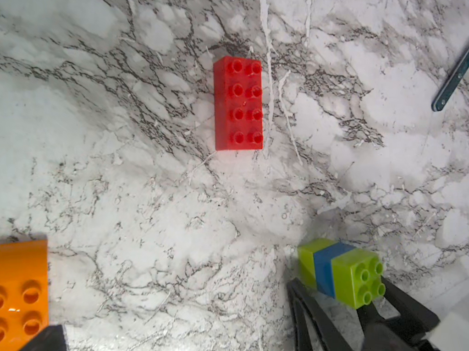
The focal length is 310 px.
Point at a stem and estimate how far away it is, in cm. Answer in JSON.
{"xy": [338, 276], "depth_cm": 23.2}
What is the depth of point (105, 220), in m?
0.200
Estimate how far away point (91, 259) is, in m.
0.196
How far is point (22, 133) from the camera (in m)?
0.178
